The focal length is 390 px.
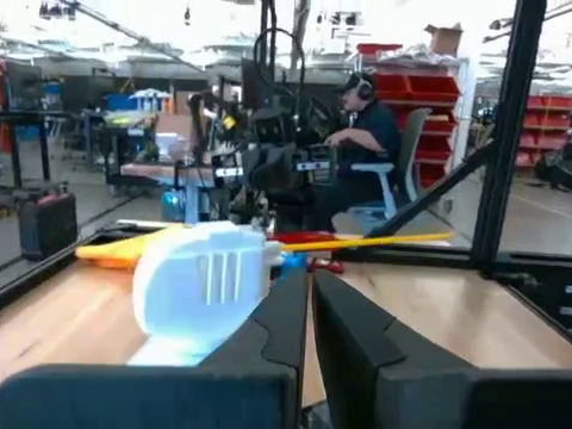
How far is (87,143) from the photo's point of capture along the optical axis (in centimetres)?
453.0

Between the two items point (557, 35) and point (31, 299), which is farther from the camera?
point (557, 35)

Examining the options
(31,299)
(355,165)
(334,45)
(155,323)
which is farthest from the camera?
(334,45)

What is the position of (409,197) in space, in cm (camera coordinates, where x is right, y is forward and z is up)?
(69.3, 220.3, 9.7)

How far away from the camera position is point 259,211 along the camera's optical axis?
0.72 meters

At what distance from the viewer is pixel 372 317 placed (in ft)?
0.25

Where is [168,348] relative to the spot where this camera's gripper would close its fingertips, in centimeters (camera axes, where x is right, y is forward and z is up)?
(-4.6, 2.0, -2.6)

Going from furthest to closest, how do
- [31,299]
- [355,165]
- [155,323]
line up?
1. [355,165]
2. [31,299]
3. [155,323]

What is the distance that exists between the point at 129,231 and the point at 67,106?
4480mm

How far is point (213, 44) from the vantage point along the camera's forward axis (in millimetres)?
4493

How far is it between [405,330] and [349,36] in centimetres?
454.4

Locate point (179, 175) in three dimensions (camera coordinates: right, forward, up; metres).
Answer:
(-0.632, 2.263, 0.228)

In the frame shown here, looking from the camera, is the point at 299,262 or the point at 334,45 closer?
the point at 299,262

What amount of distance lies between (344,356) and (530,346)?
1.715 feet

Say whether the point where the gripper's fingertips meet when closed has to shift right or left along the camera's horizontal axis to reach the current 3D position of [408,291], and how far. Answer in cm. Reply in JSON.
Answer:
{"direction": "right", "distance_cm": 18.8}

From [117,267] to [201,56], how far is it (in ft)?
14.48

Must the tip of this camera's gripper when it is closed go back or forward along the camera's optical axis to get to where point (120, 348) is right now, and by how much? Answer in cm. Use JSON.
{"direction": "forward", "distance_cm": 31.6}

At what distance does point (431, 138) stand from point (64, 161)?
4120 mm

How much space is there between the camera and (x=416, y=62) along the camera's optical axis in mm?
3771

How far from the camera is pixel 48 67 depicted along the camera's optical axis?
4308 millimetres

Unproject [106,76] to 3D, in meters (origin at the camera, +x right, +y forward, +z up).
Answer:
(-2.127, 4.484, 1.631)

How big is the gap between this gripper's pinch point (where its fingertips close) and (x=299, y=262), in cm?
48.6

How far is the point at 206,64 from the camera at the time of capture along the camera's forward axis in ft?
14.95

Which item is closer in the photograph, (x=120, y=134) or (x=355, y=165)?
(x=355, y=165)

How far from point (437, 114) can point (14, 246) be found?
12.509ft

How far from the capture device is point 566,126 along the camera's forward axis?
451.1 cm

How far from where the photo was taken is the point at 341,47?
13.620 feet
